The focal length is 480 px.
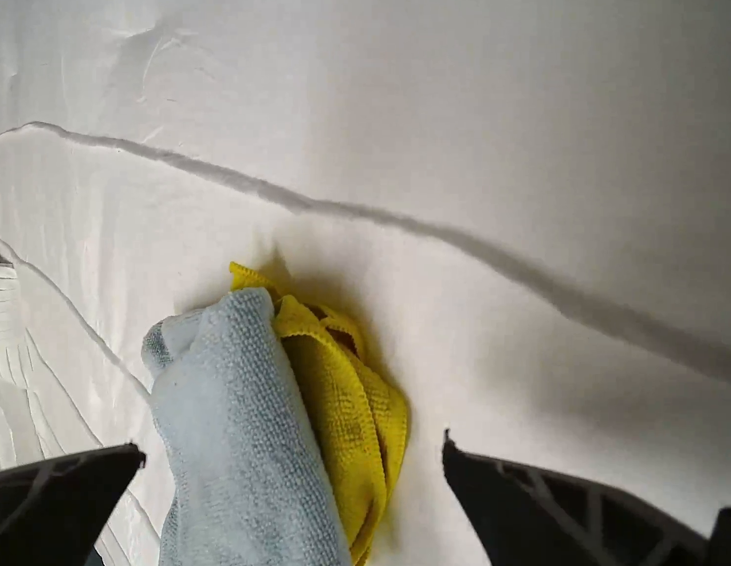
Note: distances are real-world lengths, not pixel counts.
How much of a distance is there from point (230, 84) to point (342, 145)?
79 millimetres

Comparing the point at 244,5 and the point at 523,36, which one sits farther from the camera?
the point at 244,5

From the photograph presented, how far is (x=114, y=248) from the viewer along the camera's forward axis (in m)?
0.375

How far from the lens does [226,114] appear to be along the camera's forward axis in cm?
21.5

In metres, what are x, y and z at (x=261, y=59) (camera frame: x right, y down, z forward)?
(-0.040, -0.092, 0.192)

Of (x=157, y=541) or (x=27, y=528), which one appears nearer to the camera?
(x=27, y=528)

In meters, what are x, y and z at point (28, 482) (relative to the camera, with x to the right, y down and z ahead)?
(-0.058, 0.034, 0.070)

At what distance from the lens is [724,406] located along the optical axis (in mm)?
100

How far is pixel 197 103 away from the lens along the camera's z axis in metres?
0.232

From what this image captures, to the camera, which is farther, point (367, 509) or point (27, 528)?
point (367, 509)

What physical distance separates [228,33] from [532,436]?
199 mm

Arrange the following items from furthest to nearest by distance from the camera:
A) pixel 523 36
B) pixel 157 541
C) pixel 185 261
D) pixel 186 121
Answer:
pixel 157 541 → pixel 185 261 → pixel 186 121 → pixel 523 36

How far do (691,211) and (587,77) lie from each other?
38mm

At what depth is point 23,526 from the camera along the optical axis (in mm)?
62

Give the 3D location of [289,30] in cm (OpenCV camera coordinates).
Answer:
(-2.7, -9.5, 17.8)

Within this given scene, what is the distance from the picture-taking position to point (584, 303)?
0.393 ft

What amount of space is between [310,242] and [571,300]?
0.098 metres

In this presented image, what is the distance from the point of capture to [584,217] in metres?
0.118

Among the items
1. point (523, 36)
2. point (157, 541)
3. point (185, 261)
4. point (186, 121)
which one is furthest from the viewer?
point (157, 541)

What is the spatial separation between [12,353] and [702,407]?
4.099 feet

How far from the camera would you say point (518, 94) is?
0.408 feet

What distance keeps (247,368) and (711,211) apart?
12.8 centimetres

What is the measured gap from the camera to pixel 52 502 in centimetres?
7.1
